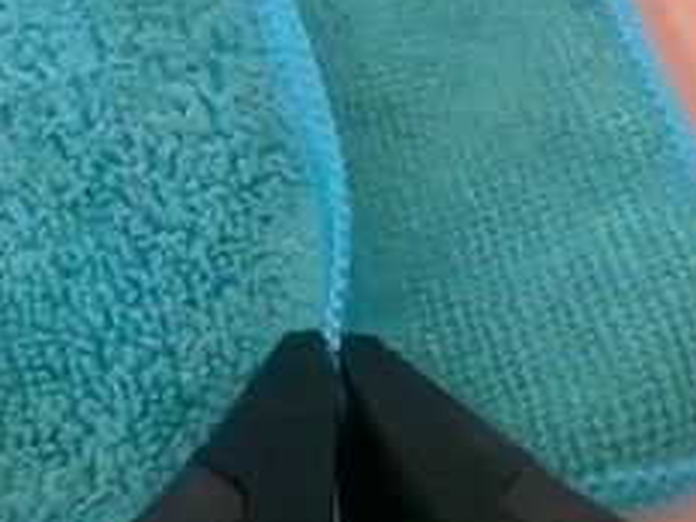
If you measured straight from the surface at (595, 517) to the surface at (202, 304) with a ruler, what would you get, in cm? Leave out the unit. 5.8
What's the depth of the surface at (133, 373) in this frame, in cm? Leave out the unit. 11.3
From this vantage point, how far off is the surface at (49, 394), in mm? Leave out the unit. 112
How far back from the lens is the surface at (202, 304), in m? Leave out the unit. 0.115
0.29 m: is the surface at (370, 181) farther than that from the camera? No
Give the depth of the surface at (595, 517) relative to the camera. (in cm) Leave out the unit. 7.1
